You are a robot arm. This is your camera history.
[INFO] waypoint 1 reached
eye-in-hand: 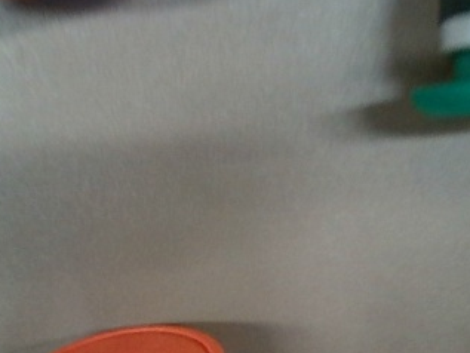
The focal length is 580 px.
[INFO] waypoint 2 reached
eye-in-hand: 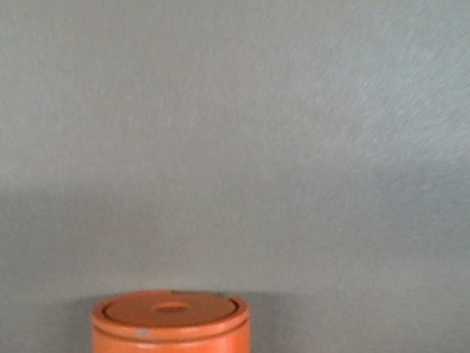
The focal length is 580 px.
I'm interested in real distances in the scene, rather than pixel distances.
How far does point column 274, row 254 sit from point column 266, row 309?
18 millimetres.
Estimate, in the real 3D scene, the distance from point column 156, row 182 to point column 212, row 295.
40 millimetres.
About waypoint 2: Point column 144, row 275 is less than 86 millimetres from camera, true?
Nope.
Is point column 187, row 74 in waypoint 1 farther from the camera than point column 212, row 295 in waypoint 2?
Nope.
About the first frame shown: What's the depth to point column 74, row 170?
132 millimetres.
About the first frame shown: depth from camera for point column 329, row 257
138 millimetres.
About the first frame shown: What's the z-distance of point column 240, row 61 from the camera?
130 millimetres.
